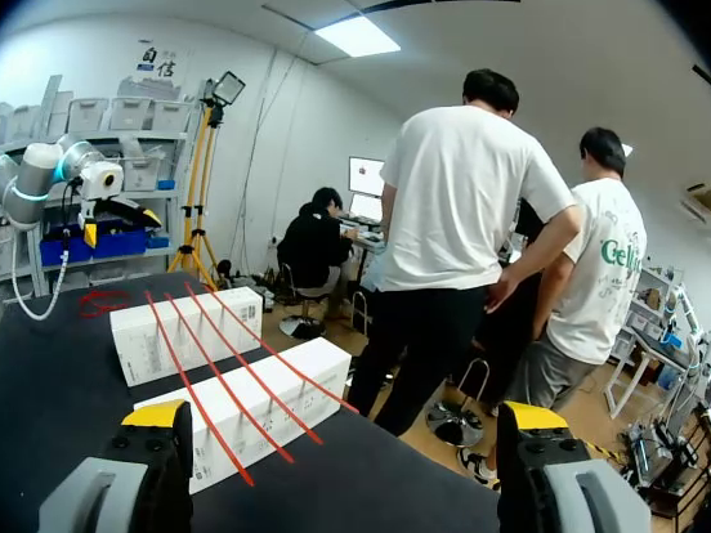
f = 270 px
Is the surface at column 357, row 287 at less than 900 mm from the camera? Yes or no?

no

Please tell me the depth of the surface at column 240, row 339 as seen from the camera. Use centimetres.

about 45.8 cm

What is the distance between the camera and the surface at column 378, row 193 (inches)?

about 99.9 in

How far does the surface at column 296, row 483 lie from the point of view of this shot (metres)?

about 0.242 m

